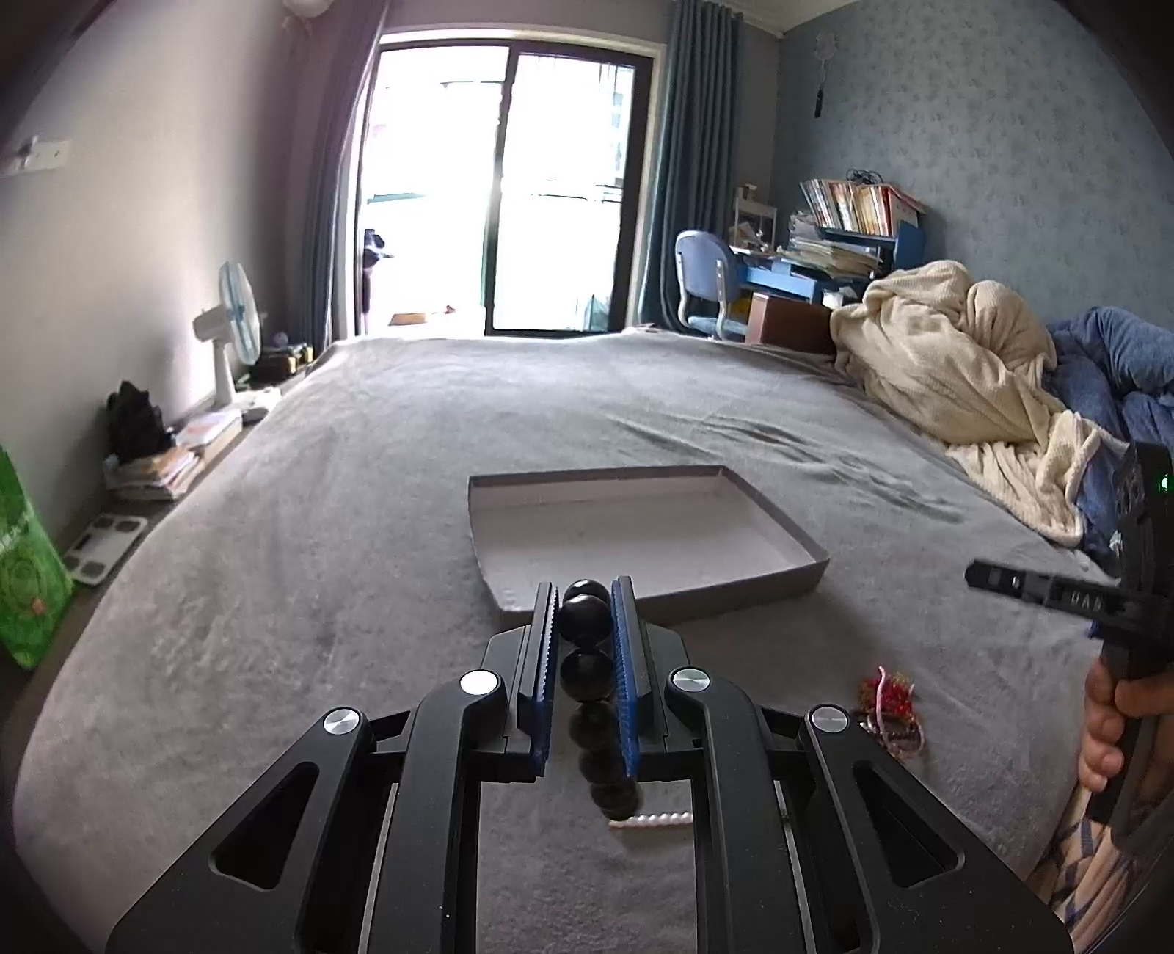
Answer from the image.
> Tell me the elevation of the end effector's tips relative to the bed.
The drop is 14.7 cm.
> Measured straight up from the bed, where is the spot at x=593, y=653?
It's 14.9 cm up.
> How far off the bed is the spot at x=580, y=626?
It's 15.6 cm up.
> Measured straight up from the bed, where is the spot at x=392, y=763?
Its height is 16.4 cm.
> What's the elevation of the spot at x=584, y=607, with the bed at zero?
Its height is 15.9 cm.
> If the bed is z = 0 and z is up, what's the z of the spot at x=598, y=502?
Its height is 0.0 cm.
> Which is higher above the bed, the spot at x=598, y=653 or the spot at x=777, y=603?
It's the spot at x=598, y=653.
